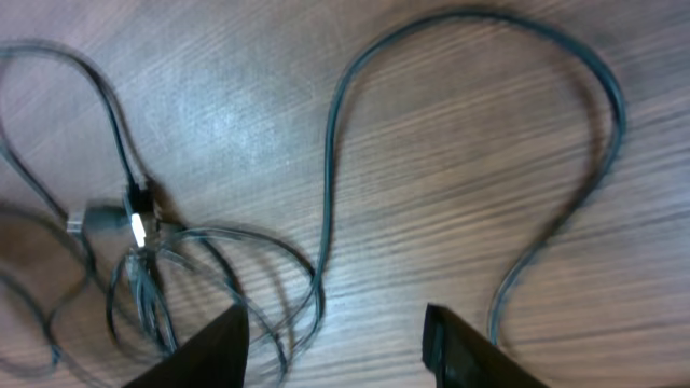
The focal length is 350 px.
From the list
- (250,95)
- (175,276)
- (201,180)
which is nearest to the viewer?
(250,95)

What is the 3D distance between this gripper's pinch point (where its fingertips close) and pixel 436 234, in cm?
6.9

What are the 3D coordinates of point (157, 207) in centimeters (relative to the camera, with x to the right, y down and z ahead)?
(-10.3, 0.8, 19.5)

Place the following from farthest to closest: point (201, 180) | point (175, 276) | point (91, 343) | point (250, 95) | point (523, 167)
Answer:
point (91, 343), point (175, 276), point (201, 180), point (250, 95), point (523, 167)

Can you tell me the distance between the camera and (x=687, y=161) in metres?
0.112

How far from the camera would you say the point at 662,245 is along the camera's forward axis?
12.3cm

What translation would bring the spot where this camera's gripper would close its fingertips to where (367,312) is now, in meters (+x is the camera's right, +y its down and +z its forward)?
(0.013, 0.025, 0.081)

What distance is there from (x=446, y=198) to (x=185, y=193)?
13.2 centimetres

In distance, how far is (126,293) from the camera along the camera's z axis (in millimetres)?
235

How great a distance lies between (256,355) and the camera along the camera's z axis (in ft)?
0.705

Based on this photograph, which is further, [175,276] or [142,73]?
[175,276]

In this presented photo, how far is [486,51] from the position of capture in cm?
11.8

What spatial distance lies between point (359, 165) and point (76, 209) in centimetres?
19.1

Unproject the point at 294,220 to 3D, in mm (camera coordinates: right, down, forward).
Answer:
(-22, 13, 169)

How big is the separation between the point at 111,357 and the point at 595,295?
12.73 inches

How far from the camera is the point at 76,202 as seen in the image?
21.6 cm

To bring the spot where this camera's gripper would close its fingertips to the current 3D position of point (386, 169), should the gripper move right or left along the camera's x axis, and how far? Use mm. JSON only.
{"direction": "right", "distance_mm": 19}

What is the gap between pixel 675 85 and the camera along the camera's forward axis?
0.106 m

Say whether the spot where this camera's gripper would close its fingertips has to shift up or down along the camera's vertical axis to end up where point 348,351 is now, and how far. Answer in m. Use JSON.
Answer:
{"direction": "down", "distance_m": 0.051}

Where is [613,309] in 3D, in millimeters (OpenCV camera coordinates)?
(107, 46, 137)

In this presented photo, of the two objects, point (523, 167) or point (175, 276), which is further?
point (175, 276)

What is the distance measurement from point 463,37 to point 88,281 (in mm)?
277

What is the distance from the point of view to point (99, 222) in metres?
0.216

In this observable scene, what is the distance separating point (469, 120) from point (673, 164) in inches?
2.58

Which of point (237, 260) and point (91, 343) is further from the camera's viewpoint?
point (91, 343)

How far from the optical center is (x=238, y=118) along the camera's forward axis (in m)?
0.158

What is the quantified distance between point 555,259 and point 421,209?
0.182ft
